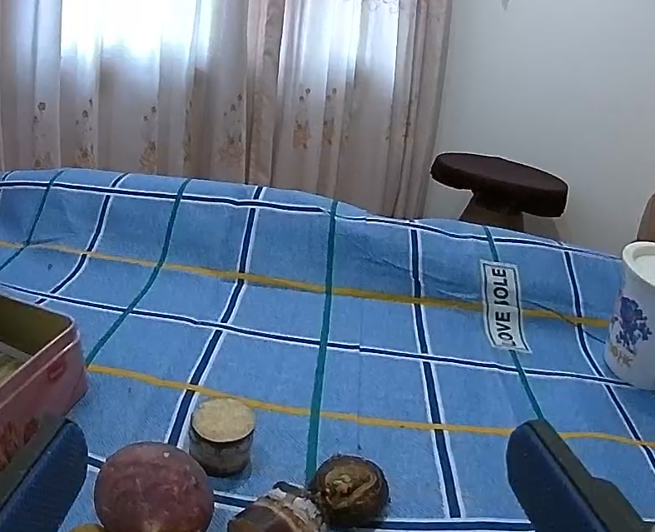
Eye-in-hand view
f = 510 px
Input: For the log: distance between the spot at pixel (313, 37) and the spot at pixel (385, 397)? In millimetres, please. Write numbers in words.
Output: One thousand six hundred thirty-eight millimetres
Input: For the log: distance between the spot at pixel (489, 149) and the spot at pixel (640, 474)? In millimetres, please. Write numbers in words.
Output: Two thousand three hundred ninety-three millimetres
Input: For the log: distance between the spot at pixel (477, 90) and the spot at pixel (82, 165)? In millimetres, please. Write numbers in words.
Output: One thousand nine hundred fifty-seven millimetres
